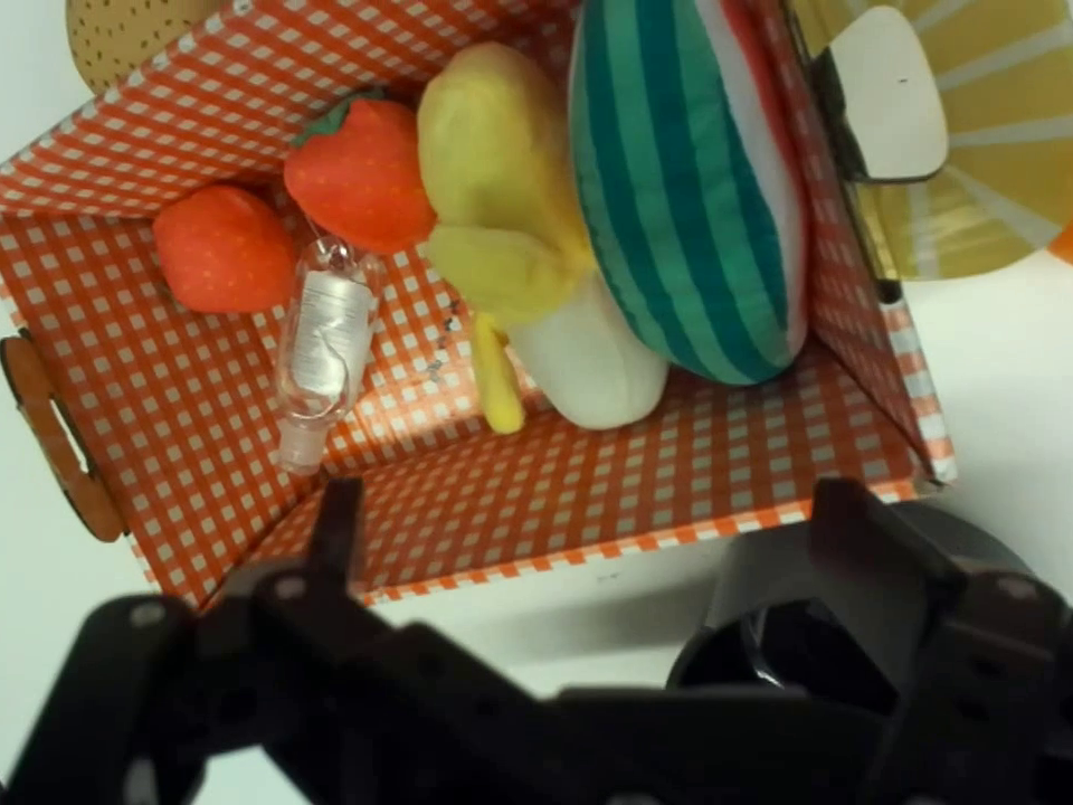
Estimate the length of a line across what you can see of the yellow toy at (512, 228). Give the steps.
Physical size ≈ 12.0 cm
Edges: (448, 65), (590, 427)
Apparent size = √((590 - 448)² + (427 - 65)²) = 389 px
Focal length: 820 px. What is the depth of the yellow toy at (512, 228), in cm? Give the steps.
Distance from the camera = focal length · physical size / apparent size = 820 · 12.0 / 389 = 25.3 cm
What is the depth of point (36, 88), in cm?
37.9
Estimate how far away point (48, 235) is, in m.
0.309
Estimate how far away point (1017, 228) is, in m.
0.160
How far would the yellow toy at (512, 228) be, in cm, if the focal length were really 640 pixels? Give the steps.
Distance from the camera = focal length · physical size / apparent size = 640 · 12.0 / 389 = 19.7 cm
